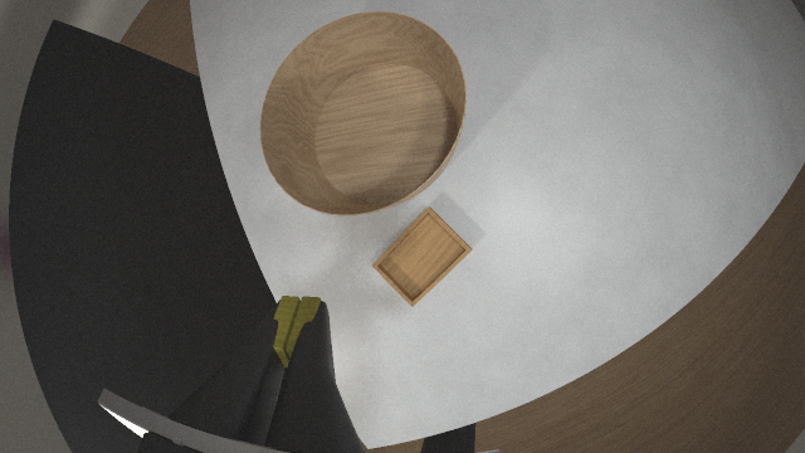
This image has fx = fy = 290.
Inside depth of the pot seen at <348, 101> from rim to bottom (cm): 8
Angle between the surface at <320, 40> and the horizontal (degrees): 85
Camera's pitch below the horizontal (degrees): 76
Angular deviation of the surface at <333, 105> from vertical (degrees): 89
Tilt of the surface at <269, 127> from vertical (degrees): 5
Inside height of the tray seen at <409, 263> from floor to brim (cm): 1
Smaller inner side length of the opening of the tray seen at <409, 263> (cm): 5
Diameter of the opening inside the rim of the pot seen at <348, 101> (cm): 18
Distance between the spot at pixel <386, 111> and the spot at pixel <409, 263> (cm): 16
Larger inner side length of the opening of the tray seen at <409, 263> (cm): 7
